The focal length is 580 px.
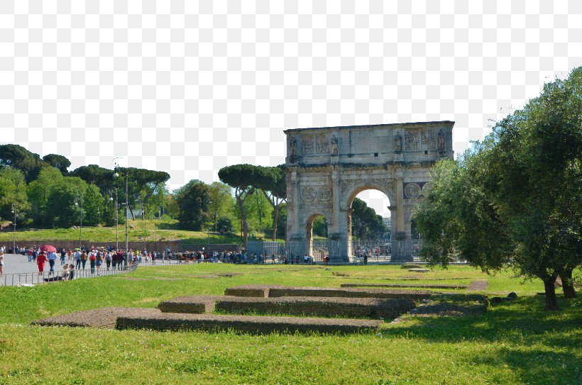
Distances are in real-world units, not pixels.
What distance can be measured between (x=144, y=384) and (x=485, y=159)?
436 inches

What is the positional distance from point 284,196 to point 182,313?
59.2 m

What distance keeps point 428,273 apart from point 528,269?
833 inches

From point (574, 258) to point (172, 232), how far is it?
2696 inches

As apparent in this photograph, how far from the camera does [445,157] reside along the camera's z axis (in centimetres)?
4656

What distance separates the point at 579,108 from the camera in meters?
12.6

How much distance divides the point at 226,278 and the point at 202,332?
16074mm

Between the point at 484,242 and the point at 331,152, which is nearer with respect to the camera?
the point at 484,242

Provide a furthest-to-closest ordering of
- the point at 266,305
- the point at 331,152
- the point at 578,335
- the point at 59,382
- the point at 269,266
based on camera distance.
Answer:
1. the point at 331,152
2. the point at 269,266
3. the point at 266,305
4. the point at 578,335
5. the point at 59,382

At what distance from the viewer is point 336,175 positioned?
4925cm

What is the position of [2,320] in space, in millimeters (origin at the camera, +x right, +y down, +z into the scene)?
(-6771, 2998, 13727)

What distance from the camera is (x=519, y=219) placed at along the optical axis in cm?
1315

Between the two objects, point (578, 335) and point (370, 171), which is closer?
point (578, 335)

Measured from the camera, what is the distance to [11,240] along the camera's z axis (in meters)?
66.7

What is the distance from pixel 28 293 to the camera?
17328 millimetres

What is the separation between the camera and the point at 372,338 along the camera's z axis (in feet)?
33.8

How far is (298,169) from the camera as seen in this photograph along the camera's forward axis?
5041 centimetres

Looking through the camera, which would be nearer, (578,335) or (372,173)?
(578,335)

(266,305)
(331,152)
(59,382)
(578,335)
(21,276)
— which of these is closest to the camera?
(59,382)

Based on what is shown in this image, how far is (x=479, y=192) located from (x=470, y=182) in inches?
18.3

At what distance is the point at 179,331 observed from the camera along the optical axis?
37.1 ft

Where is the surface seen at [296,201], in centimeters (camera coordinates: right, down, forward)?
(46, 74, 5084)

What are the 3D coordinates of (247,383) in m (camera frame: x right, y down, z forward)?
(-0.57, 2.50, 7.63)
